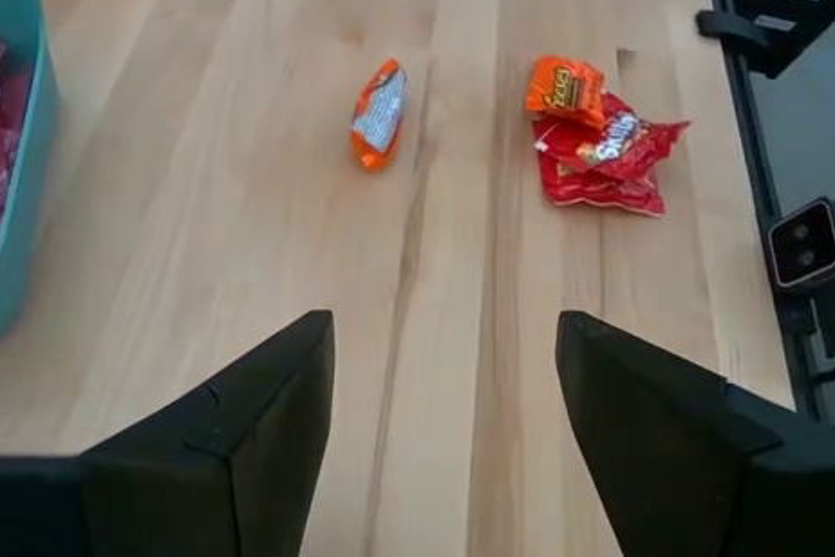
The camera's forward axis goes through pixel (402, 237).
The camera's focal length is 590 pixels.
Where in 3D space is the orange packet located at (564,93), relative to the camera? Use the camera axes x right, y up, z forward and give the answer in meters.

[0.108, 0.096, 0.390]

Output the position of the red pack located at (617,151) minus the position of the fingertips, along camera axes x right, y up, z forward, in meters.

[0.123, 0.072, 0.254]

